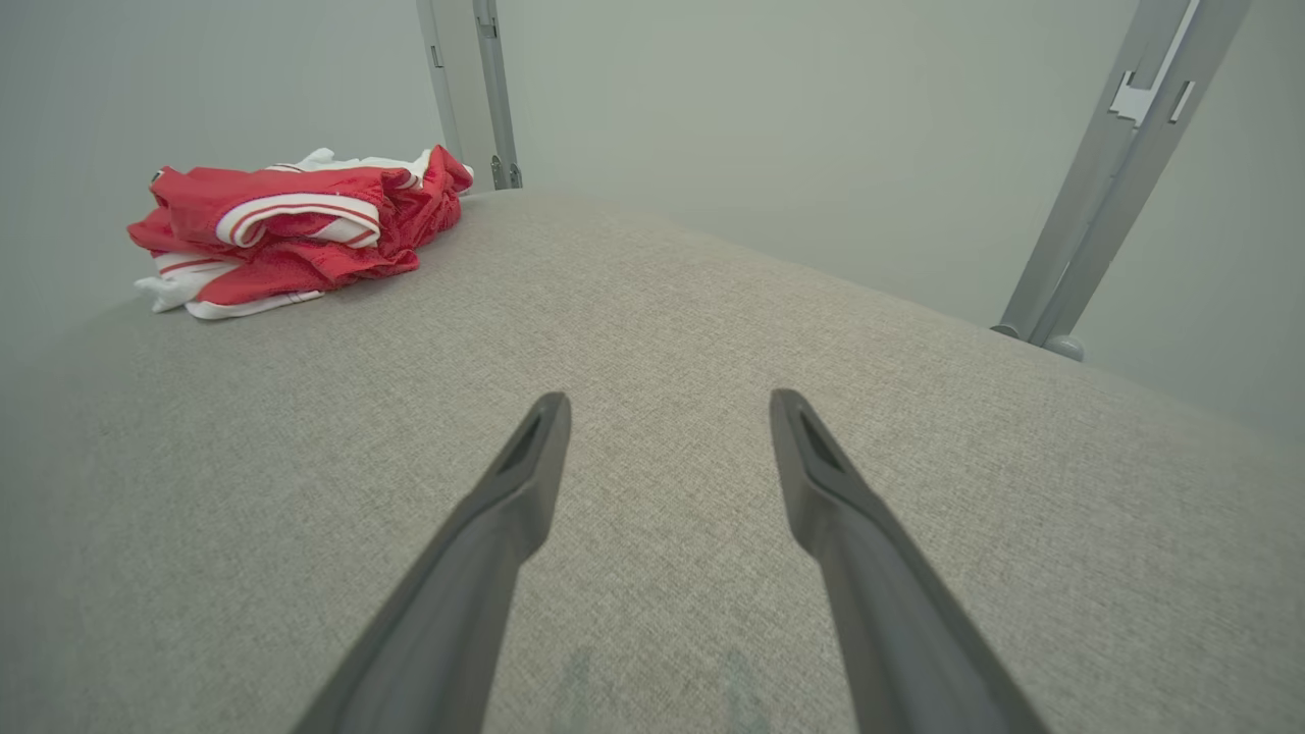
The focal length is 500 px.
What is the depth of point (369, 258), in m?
0.346
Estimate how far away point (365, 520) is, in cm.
20.2
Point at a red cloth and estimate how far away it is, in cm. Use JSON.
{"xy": [319, 227], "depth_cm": 32.0}
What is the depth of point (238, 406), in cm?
26.2
